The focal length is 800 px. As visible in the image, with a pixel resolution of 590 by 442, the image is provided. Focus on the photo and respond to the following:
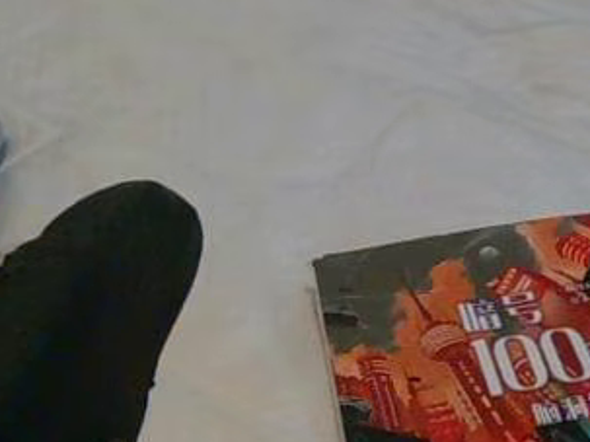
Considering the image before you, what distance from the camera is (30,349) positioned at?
6.8 cm

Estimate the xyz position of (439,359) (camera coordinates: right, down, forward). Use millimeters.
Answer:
(54, 52, 298)

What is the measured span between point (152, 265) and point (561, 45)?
0.445 metres

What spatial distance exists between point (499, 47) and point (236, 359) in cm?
27.4

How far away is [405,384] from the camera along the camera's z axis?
292 mm

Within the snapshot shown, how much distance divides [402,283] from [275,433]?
0.253ft

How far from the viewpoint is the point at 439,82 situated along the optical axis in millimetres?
457

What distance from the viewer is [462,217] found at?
0.373m

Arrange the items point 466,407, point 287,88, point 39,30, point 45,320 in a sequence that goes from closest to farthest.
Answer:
point 45,320 → point 466,407 → point 287,88 → point 39,30

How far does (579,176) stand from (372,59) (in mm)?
151

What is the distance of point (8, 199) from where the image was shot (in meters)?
0.401

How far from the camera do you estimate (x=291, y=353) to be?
0.320 metres

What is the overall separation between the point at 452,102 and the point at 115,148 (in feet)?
0.606

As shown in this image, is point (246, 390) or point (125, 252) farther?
point (246, 390)

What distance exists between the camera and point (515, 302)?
312 mm

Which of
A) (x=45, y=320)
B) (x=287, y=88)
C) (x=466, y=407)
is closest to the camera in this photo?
(x=45, y=320)

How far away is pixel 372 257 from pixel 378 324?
0.034 m

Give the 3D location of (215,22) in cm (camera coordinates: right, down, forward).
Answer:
(-5.1, -12.8, 51.9)

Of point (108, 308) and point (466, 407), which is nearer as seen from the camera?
point (108, 308)

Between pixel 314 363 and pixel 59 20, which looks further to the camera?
pixel 59 20

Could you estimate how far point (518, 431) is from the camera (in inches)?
10.84

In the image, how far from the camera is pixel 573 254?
1.067 feet

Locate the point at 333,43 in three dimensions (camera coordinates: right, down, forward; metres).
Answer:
(0.025, -0.110, 0.494)
